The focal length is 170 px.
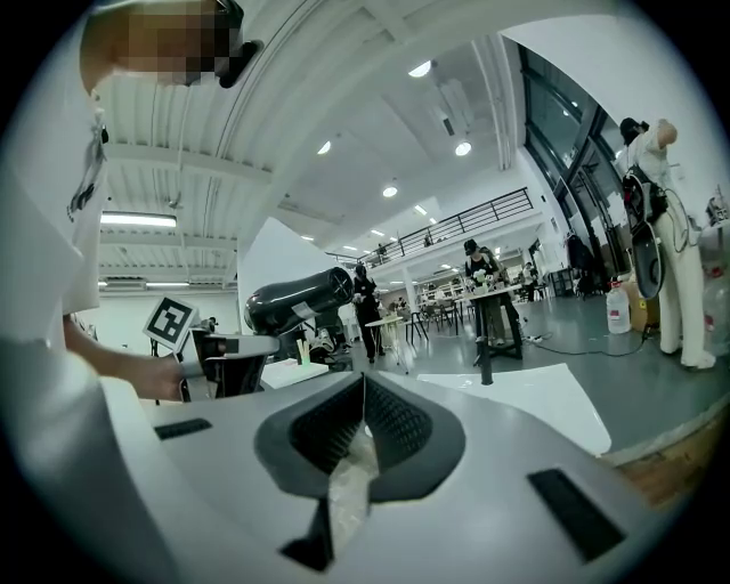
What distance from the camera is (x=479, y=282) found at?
5.895 ft

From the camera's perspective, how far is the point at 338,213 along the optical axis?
7967 mm

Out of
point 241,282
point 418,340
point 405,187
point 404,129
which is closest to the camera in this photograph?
point 241,282

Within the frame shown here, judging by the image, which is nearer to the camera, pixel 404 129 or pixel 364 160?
pixel 404 129

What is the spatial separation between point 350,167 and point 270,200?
15.727ft

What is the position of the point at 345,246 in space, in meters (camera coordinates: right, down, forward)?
(-1.177, -2.095, 9.254)

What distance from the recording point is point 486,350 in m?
0.49

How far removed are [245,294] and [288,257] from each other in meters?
1.62

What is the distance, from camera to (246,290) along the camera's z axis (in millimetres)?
2621

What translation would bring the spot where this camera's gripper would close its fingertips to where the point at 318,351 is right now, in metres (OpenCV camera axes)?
(-0.630, 0.851, 2.045)

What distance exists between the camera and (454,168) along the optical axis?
5.46m

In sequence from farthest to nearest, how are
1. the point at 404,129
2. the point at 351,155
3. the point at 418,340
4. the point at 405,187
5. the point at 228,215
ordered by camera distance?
the point at 405,187 → the point at 351,155 → the point at 404,129 → the point at 418,340 → the point at 228,215

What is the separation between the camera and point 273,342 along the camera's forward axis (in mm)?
231

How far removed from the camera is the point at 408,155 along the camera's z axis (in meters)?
5.16

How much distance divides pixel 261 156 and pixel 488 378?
2481 millimetres

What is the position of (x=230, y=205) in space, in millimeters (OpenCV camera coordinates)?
(-1957, -1141, 1951)

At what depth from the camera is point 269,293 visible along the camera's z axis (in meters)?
0.23

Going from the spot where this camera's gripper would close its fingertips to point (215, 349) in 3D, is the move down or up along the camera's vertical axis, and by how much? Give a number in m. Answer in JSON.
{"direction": "down", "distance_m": 0.036}

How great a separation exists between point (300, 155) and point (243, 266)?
2.17 meters

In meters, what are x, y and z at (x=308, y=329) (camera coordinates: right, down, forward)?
(-0.972, 0.748, 2.731)

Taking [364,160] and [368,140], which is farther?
[364,160]

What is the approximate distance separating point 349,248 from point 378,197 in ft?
10.46

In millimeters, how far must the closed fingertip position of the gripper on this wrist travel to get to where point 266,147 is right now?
2147

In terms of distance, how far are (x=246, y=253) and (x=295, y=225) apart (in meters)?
5.87

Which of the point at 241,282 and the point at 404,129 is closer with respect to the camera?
the point at 241,282

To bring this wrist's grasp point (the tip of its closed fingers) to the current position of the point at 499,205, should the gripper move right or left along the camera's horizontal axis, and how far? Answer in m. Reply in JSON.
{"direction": "right", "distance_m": 4.814}

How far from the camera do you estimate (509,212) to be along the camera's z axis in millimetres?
4657
